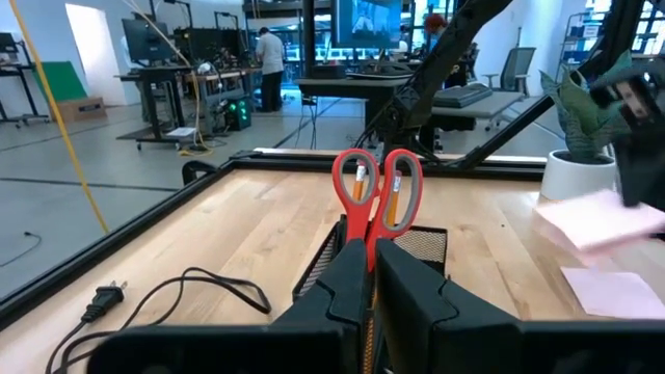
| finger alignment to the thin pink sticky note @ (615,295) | right 0.29 m; down 0.17 m |
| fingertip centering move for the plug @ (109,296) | left 0.25 m; down 0.17 m |
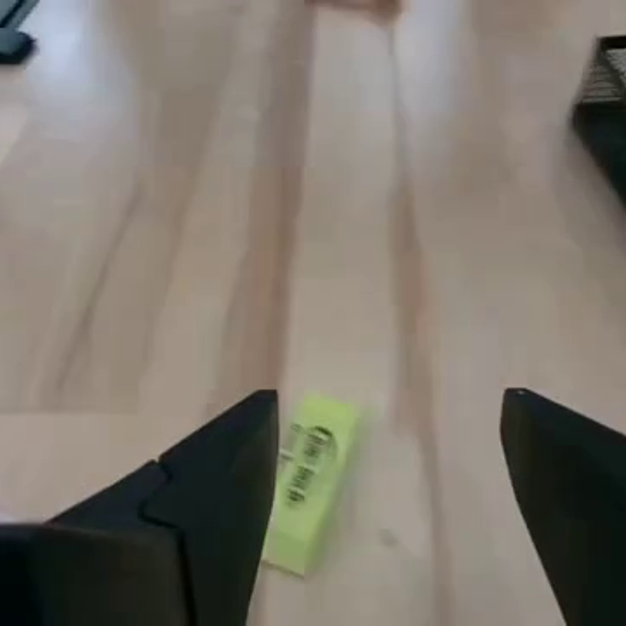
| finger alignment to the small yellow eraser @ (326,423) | left 0.01 m; down 0.03 m |
